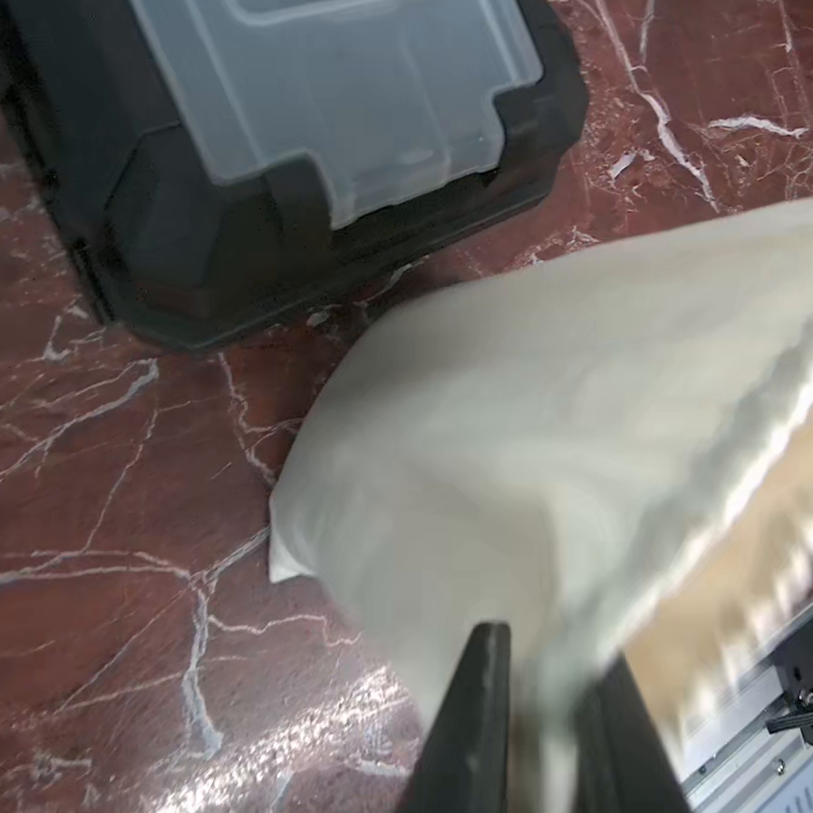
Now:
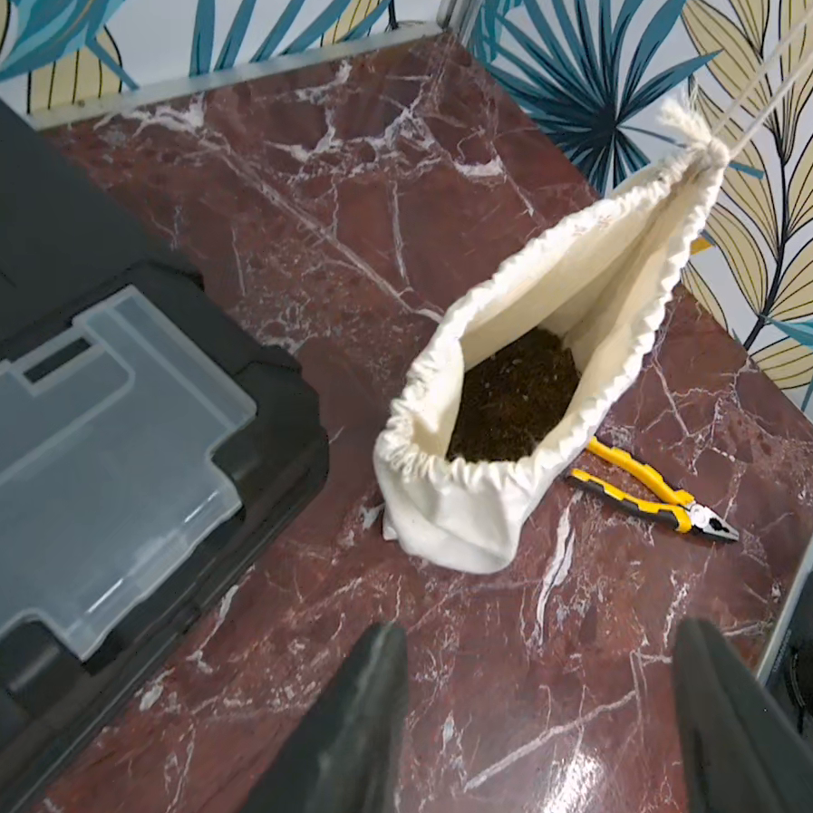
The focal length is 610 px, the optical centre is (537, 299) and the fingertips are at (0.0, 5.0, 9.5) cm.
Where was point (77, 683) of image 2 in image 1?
[320, 247]
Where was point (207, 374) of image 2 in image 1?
[507, 12]
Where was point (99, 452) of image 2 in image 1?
[398, 34]
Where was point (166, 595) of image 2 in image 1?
[405, 215]
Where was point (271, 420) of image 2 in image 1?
[553, 94]
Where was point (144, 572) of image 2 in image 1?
[405, 176]
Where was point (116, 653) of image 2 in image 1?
[351, 242]
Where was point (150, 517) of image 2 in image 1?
[424, 126]
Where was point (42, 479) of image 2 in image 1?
[343, 32]
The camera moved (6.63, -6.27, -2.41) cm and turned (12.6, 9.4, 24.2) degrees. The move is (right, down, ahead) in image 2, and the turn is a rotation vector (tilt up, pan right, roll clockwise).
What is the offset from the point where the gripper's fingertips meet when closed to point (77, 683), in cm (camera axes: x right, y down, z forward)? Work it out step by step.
Match in image 1: (320, 247)
Lens distortion: small, but non-square pixels can throw off triangulation
Depth ≈ 21.9 cm
Right of the camera ≈ -16.6 cm
Down from the camera ≈ 13.0 cm
Offset = (right, down, depth) - fingertips = (-16.6, 13.0, 21.9) - (0.0, 5.0, 9.5) = (-16.6, 8.0, 12.4) cm
Is that point where the fingertips would close? no
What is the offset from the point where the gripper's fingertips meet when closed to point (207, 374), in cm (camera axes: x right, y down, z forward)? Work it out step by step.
Match in image 1: (507, 12)
Lens distortion: small, but non-square pixels can throw off triangulation
Depth ≈ 27.5 cm
Right of the camera ≈ -14.9 cm
Down from the camera ≈ 3.2 cm
Offset = (right, down, depth) - fingertips = (-14.9, 3.2, 27.5) - (0.0, 5.0, 9.5) = (-14.9, -1.8, 18.0) cm
Is that point where the fingertips would close? no
